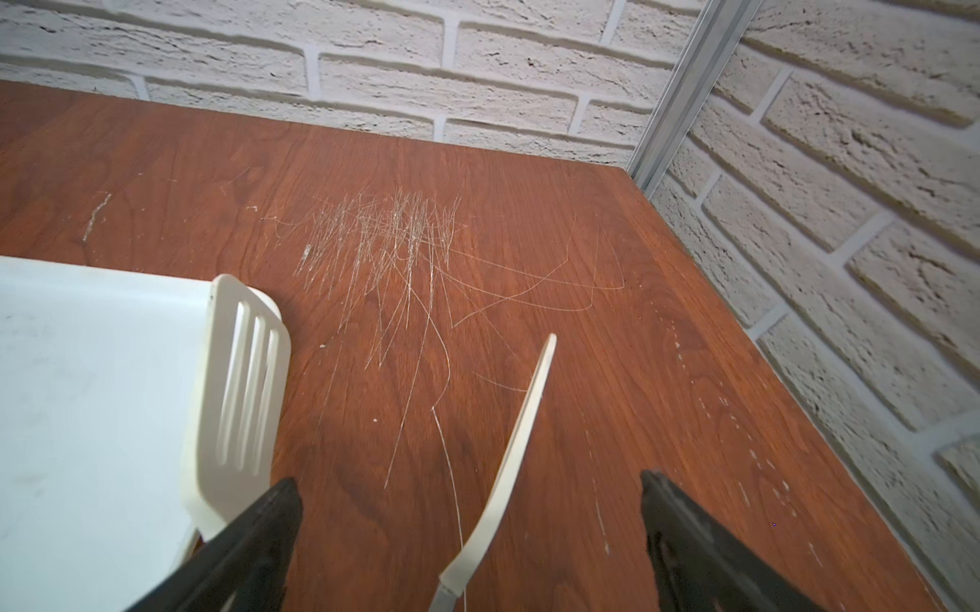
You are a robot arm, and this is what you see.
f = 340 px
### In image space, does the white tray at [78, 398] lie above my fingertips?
yes

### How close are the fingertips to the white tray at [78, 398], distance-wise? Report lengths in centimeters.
18.3

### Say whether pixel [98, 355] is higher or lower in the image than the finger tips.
higher

